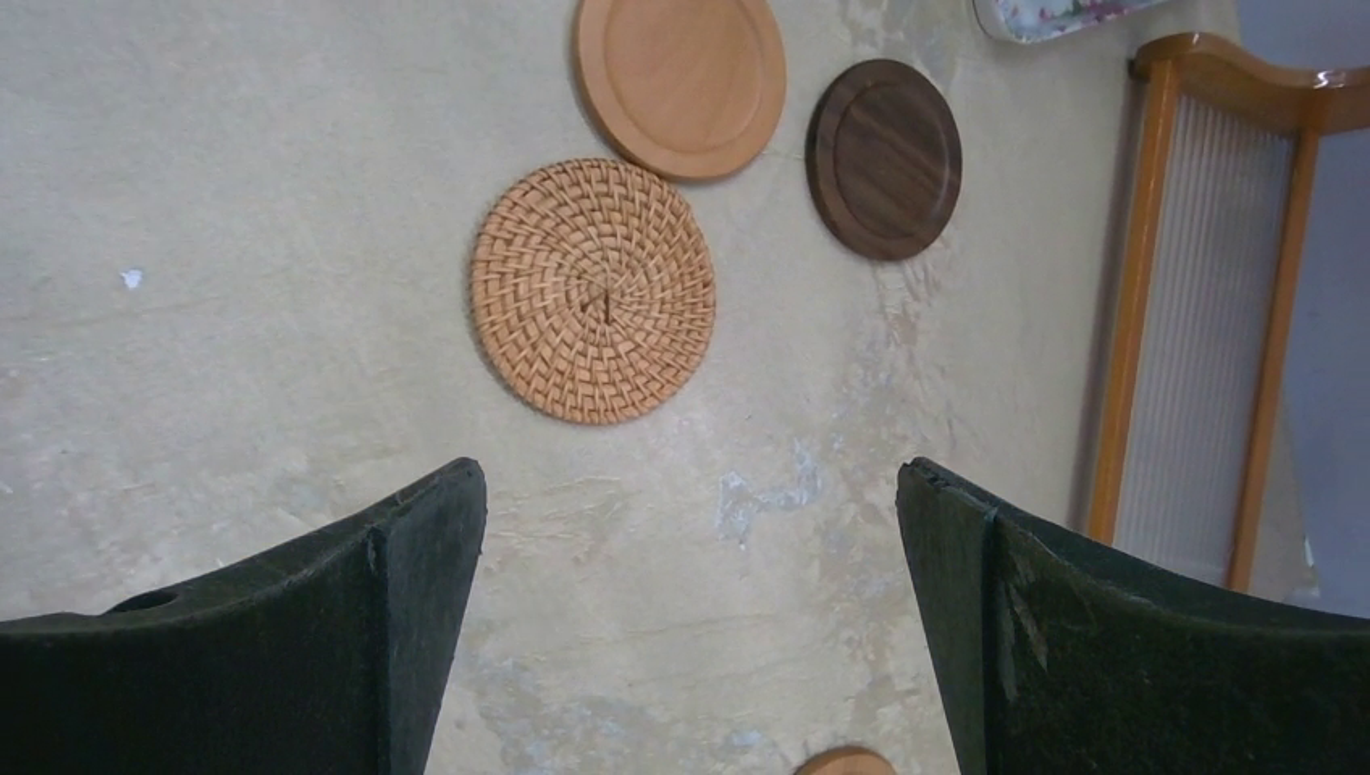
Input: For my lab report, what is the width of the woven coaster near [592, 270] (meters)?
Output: 0.095 meters.
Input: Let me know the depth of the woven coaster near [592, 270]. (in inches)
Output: 10.3 inches.
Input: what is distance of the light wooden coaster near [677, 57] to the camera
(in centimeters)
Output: 26.8 centimeters.
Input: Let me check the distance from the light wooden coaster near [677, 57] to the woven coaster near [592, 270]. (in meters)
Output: 0.089 meters.
